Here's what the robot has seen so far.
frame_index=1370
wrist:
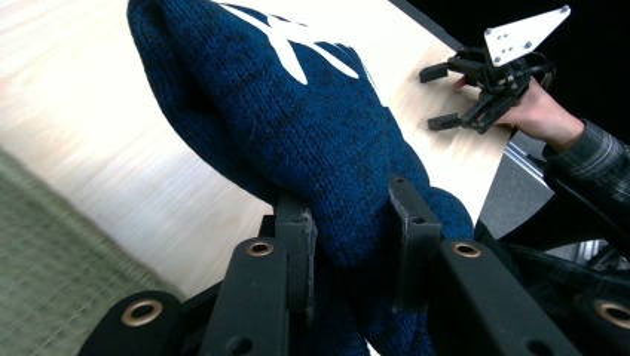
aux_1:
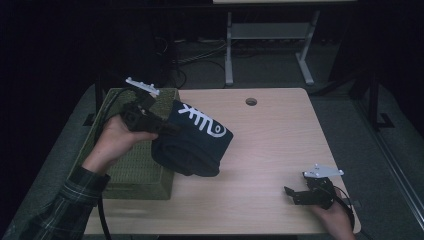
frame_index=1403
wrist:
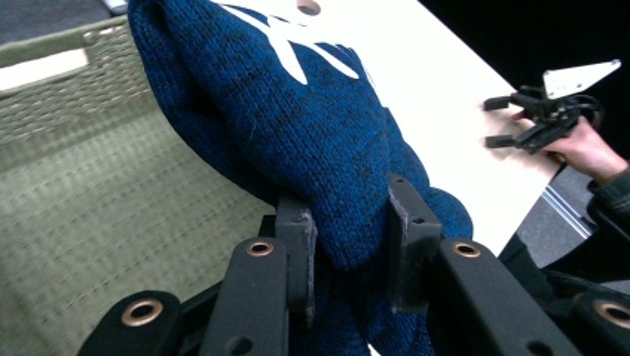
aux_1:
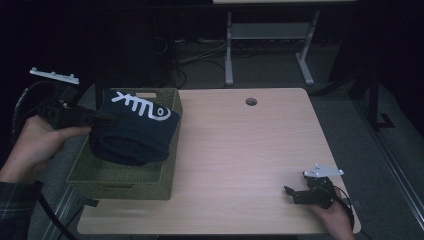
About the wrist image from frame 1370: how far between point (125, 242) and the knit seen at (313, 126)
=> Roughly 280 mm.
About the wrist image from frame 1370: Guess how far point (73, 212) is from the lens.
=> Roughly 287 mm.
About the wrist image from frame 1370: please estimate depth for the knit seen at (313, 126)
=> Roughly 84 mm.
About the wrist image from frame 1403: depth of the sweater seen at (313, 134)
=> Roughly 84 mm.
